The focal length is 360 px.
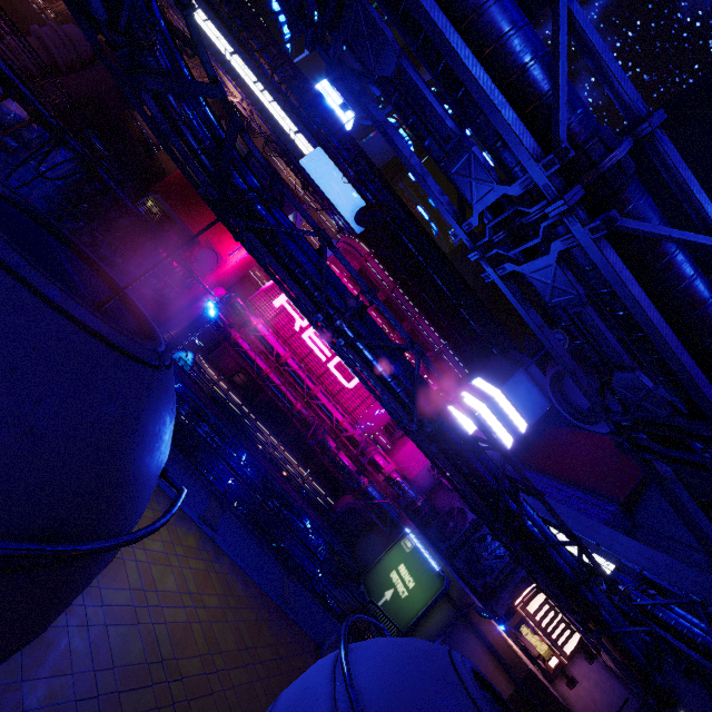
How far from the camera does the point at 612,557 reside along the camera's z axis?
18484 mm

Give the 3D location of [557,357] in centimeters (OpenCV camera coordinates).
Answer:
(420, 3, 741)

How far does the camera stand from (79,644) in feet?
22.6

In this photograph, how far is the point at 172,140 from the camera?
412 inches

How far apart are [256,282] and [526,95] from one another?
6951cm

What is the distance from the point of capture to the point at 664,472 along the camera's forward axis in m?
29.2

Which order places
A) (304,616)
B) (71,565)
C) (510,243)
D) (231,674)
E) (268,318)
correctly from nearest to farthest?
(71,565) → (510,243) → (231,674) → (304,616) → (268,318)

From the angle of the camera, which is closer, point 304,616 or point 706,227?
point 706,227

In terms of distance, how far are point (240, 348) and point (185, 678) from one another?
105 feet

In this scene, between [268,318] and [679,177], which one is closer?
[679,177]

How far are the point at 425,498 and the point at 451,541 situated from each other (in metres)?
4.45

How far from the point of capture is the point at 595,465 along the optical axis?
34500mm

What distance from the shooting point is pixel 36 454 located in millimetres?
3498

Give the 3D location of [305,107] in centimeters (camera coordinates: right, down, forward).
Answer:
(-706, -3466, 4962)

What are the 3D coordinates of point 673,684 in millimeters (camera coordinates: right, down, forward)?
(13487, 13960, 15117)

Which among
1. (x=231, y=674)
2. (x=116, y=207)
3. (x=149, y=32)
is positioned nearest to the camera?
(x=149, y=32)

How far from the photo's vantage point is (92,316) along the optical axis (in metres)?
4.29

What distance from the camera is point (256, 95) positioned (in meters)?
48.4

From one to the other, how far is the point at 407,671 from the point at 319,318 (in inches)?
363

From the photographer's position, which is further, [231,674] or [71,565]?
[231,674]

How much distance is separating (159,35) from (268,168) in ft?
13.3

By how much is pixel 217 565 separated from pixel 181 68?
1618 cm

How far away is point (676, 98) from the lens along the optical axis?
139ft
